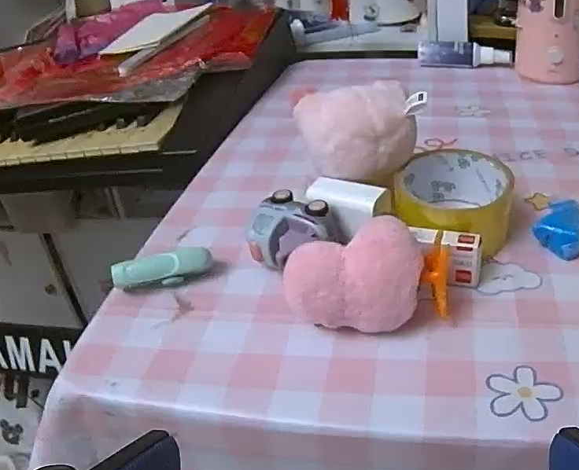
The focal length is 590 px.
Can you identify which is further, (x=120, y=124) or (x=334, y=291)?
(x=120, y=124)

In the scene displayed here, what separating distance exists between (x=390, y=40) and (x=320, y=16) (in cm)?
13.4

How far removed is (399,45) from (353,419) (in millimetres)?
674

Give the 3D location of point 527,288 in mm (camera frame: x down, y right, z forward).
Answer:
(32, 149, 346)

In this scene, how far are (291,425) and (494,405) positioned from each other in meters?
0.105

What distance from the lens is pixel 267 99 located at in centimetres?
68.3

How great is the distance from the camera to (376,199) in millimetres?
374

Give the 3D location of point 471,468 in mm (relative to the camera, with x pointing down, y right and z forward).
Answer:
(118, 91, 270)

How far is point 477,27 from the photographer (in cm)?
72.9

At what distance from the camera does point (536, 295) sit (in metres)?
0.341

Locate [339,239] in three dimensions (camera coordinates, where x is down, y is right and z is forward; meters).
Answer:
(0.003, 0.034, 0.397)

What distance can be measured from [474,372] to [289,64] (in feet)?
1.939

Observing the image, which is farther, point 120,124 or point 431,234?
point 120,124

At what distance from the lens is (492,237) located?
0.374 meters

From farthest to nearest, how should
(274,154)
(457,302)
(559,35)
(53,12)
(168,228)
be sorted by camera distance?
(53,12) > (559,35) > (274,154) > (168,228) > (457,302)

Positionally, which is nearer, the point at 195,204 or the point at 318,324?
the point at 318,324

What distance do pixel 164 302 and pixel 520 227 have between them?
25.6 centimetres

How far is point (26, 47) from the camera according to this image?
2.745 ft

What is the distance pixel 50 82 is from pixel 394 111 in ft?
1.583

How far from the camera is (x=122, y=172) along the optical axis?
1.969 ft

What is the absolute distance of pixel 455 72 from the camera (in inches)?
27.41

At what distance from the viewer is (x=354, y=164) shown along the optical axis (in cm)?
39.1

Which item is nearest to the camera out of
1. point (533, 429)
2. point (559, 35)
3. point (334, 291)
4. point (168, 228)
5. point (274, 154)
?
point (533, 429)
